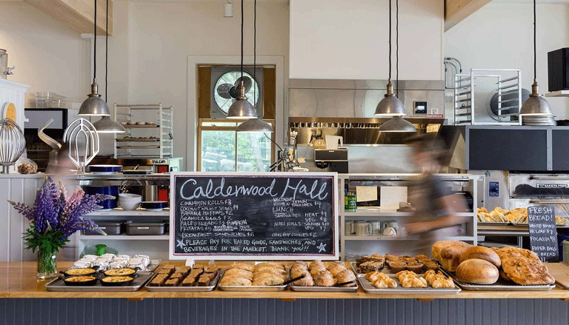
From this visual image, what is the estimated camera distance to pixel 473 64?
7.77 meters

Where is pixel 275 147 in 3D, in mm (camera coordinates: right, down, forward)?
(-128, -223, 8055)

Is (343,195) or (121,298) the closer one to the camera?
(121,298)

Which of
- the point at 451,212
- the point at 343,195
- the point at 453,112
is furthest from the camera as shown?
the point at 453,112

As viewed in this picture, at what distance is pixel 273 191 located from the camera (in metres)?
2.79

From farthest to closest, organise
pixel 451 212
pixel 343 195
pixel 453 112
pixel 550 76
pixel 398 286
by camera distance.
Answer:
pixel 453 112 > pixel 550 76 > pixel 343 195 > pixel 451 212 > pixel 398 286

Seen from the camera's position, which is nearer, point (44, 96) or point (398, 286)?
point (398, 286)

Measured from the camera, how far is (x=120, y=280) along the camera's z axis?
8.25 ft

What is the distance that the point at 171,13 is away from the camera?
26.0ft

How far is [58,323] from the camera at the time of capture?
2.83 meters

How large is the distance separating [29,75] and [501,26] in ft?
23.0

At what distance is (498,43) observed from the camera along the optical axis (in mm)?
7801

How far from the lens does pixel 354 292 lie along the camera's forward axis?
8.09ft

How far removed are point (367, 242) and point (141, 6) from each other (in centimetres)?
508

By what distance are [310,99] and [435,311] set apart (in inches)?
173

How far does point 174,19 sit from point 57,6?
78.9 inches

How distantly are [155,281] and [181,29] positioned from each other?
608cm

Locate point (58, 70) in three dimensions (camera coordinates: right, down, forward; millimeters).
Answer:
(-3351, -1365, 7953)

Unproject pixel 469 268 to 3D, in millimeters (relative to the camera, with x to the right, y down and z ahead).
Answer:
(877, 502, 2539)

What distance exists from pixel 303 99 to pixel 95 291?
15.6 ft

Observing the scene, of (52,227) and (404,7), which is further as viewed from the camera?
(404,7)

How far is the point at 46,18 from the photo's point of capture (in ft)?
26.1

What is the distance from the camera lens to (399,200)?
5.25 meters
